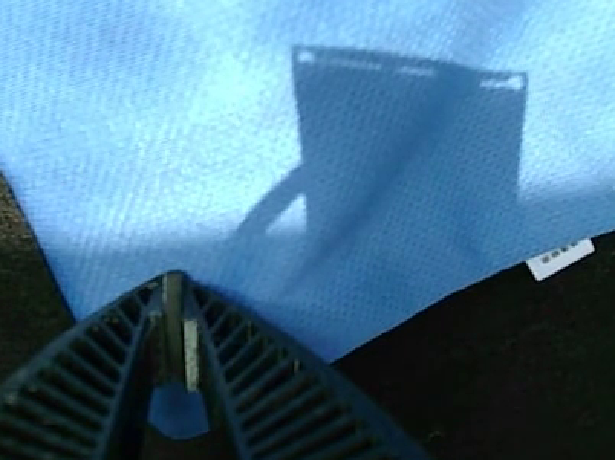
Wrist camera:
1. Guess how far the point at (464, 202) is from the lens.
A) 0.08 m
B) 0.14 m
C) 0.26 m
D) 0.04 m
B
2. What distance is the blue shirt at (303, 26) from the camera at?
A) 0.12 m
B) 0.22 m
A
3. In this picture, how far from the camera is the point at (153, 57)?
A) 0.06 m
B) 0.03 m
C) 0.24 m
D) 0.12 m
D
